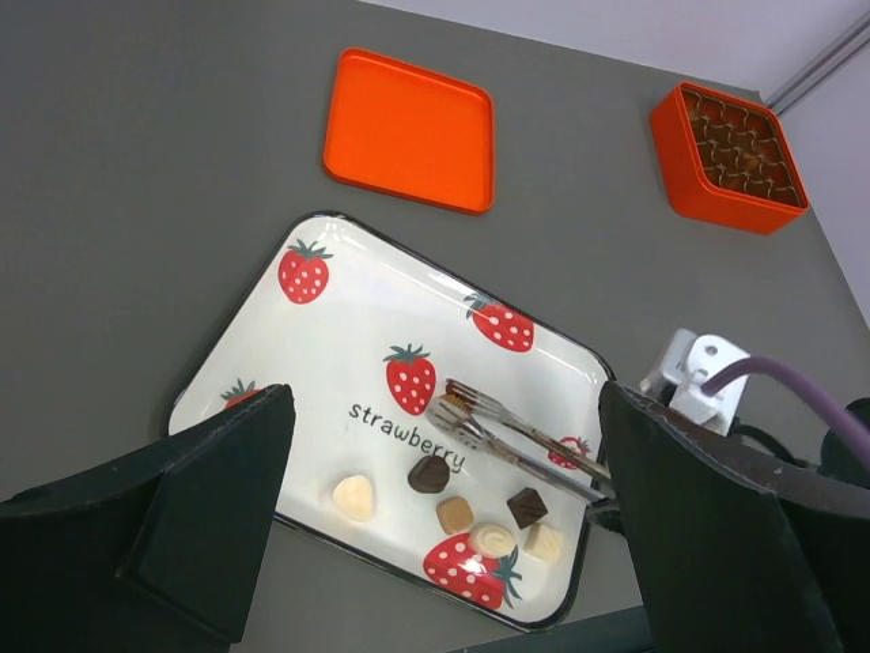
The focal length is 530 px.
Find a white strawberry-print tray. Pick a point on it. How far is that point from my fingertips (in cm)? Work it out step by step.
Where the fingertips would meet: at (445, 396), depth ≈ 14.9 cm
White strawberry-print tray: at (351, 320), depth ≈ 47.4 cm
Ahead = object depth - fingertip depth = 47.4 - 14.9 = 32.5 cm
Right of the fingertips ≈ -8.1 cm
Down from the fingertips ≈ -2.5 cm
Total distance = √(ahead² + right² + down²) = √(32.5² + (-8.1)² + (-2.5)²) = 33.6 cm
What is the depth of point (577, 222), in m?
0.621
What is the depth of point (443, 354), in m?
0.492
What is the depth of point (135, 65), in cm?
50.3
